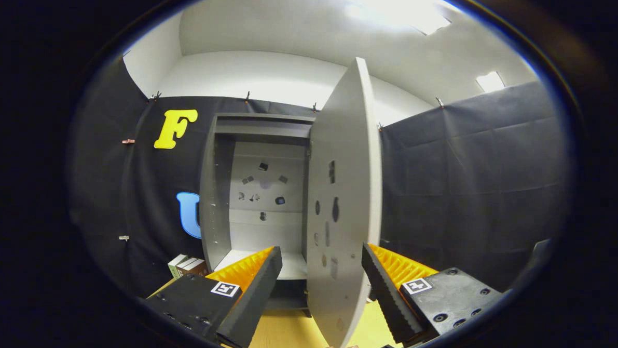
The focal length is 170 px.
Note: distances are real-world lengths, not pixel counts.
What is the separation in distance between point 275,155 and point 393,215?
92.3 cm

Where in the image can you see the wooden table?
(282,335)

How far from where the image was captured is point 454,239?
0.620 meters

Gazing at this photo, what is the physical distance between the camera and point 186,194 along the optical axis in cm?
76.4

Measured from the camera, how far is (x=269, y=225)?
2.567 ft

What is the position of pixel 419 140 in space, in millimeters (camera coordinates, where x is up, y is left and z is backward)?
(265, -741, -957)

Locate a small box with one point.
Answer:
(192, 267)

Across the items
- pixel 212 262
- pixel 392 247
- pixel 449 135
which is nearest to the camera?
pixel 212 262

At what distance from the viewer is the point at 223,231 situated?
644 millimetres

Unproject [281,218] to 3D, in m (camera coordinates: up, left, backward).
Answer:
(-0.252, 0.138, -0.804)

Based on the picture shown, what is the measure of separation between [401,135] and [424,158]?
300mm

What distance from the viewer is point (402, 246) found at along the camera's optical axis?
3.105 ft

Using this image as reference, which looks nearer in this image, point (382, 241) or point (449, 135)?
point (449, 135)

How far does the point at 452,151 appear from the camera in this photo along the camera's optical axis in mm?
720

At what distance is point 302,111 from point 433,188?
107.0 centimetres

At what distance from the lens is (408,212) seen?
97.4 centimetres

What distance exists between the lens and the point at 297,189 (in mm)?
854

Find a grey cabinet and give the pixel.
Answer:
(256, 190)

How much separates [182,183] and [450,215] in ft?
5.126

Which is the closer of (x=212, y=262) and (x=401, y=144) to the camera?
(x=212, y=262)
